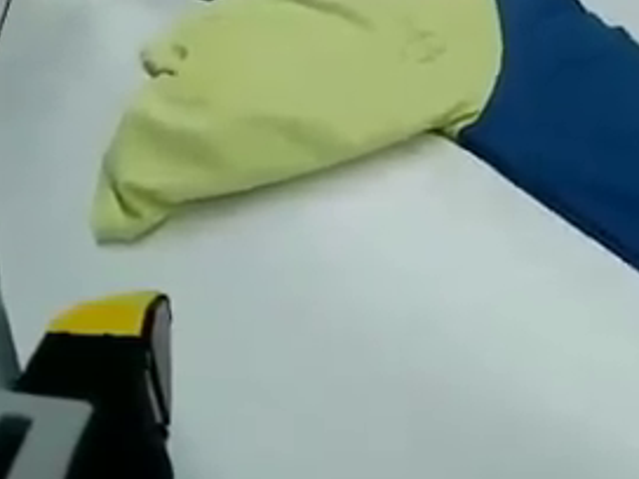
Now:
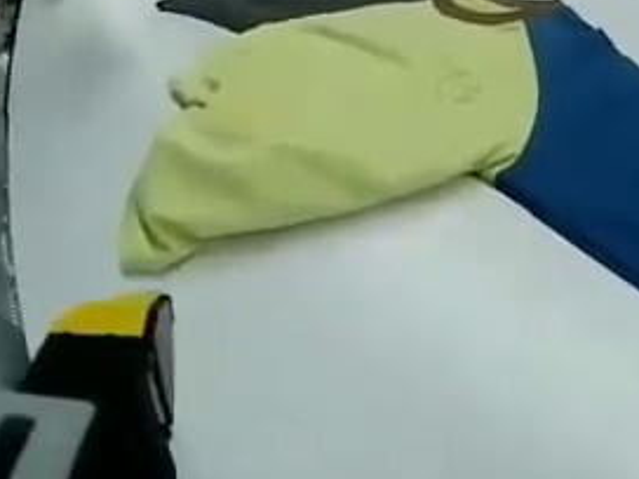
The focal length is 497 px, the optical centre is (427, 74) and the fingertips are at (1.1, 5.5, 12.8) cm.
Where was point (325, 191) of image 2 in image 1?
[291, 154]
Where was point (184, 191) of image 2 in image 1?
[155, 159]
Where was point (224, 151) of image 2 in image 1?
[194, 118]
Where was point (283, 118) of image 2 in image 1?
[251, 84]
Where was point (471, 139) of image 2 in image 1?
[434, 98]
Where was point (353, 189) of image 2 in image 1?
[318, 150]
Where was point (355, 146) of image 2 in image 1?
[322, 110]
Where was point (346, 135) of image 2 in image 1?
[311, 97]
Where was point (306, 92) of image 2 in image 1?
[274, 57]
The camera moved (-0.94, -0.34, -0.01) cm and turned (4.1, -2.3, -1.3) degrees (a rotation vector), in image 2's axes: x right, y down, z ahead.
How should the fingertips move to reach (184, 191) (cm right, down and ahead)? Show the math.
Same point in image 1: (155, 159)
Lens distortion: too large to triangulate
Estimated depth ~ 25.2 cm
Right of the camera ~ -13.8 cm
Down from the camera ~ 6.6 cm
From the fingertips = (right, down, depth) - fingertips = (-13.8, 6.6, 25.2) - (1.1, 5.5, 12.8) = (-14.9, 1.1, 12.4) cm
Would closing now pinch that exact spot? no
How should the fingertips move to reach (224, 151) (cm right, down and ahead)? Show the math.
Same point in image 1: (194, 118)
Lens distortion: too large to triangulate
Estimated depth ~ 26.4 cm
Right of the camera ~ -11.6 cm
Down from the camera ~ 4.4 cm
From the fingertips = (right, down, depth) - fingertips = (-11.6, 4.4, 26.4) - (1.1, 5.5, 12.8) = (-12.7, -1.1, 13.6) cm
Would closing now pinch that exact spot? no
